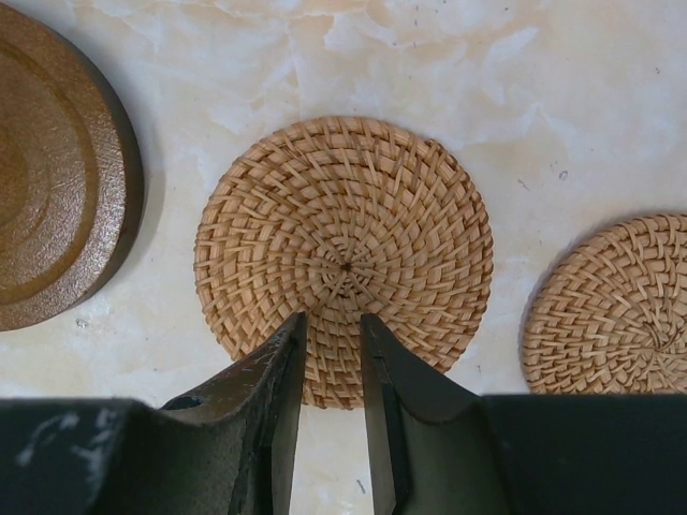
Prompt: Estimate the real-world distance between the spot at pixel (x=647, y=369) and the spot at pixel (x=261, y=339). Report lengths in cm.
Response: About 14.7 centimeters

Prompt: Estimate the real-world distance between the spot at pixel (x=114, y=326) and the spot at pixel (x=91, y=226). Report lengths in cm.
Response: About 4.1 centimeters

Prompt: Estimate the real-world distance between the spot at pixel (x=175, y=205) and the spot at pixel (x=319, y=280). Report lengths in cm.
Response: About 5.8 centimeters

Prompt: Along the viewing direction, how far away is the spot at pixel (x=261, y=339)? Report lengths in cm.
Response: About 15.6 centimeters

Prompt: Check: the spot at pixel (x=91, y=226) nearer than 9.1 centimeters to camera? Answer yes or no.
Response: No

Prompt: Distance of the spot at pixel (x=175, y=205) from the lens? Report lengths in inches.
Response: About 5.9 inches

